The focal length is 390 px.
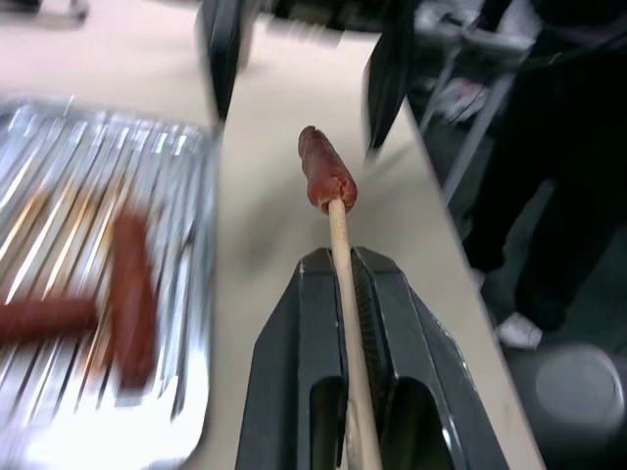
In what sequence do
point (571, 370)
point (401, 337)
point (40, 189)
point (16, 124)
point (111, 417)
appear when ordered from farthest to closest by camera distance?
point (571, 370), point (16, 124), point (40, 189), point (111, 417), point (401, 337)

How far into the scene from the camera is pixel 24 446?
0.379 feet

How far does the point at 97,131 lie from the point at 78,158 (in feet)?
0.116

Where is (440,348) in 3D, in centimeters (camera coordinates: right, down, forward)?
(2.2, 1.9, 6.4)

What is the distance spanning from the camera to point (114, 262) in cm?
16.6

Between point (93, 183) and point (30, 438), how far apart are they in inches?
5.70

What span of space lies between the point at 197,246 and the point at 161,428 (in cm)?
8.9

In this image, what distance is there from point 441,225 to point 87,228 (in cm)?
20.8

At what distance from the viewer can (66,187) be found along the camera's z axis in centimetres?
21.5

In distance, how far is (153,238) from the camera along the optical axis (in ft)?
0.637

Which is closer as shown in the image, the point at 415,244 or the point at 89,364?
the point at 89,364

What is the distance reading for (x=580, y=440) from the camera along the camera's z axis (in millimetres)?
285

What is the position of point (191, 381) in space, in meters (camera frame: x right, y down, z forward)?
(-0.042, 0.051, 0.136)

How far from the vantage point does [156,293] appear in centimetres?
16.6

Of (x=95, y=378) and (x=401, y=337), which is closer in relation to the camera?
(x=401, y=337)

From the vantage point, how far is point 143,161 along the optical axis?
24.8 centimetres

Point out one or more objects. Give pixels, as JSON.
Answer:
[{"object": "wooden skewer", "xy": [345, 283]}, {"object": "sausage", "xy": [323, 167]}]

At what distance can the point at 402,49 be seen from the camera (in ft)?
0.490
